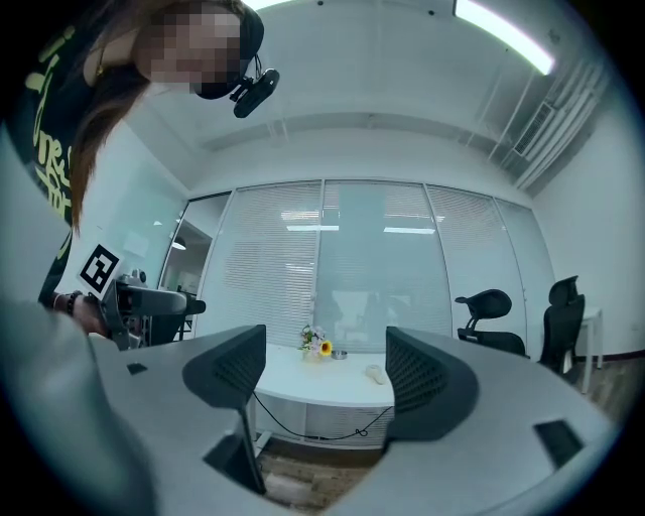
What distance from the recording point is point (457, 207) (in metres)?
1.261

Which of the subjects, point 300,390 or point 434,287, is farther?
point 434,287

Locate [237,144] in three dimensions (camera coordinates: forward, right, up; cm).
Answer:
(211.9, -152.4, 192.1)

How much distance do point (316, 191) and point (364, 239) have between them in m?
0.705

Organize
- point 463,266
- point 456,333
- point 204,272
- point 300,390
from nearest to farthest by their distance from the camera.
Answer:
point 300,390 → point 456,333 → point 463,266 → point 204,272

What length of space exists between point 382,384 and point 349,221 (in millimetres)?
1174

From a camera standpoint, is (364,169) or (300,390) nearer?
(300,390)

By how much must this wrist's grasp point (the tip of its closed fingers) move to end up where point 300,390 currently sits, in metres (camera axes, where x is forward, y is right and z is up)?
(0.334, -0.077, -0.449)

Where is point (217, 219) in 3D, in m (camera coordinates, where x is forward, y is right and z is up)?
(1.612, -1.306, 0.421)

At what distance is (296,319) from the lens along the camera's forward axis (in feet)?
3.452

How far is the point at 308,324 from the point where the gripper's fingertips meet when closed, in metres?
1.035

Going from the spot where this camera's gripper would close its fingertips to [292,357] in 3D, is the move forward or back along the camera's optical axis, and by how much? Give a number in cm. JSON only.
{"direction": "forward", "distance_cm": 66.8}

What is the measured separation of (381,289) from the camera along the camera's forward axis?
1.078 meters

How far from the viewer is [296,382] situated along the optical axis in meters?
0.496

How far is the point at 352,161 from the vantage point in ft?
5.247

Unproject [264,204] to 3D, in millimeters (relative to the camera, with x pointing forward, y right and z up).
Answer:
(1513, -631, 527)

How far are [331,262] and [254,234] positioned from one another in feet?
2.591

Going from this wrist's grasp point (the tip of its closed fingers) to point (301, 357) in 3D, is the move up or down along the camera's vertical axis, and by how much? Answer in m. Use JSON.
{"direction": "down", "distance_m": 0.557}

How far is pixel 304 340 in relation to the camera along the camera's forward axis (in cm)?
77.8

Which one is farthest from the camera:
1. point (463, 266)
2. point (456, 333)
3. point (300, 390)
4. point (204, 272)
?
point (204, 272)

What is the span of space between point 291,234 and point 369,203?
78.5 cm

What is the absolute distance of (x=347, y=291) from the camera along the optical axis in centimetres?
110.3

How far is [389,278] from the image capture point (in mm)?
1099

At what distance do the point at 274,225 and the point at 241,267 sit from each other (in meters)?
0.498

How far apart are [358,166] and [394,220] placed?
77.9 centimetres

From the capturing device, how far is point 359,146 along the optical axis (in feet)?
5.596
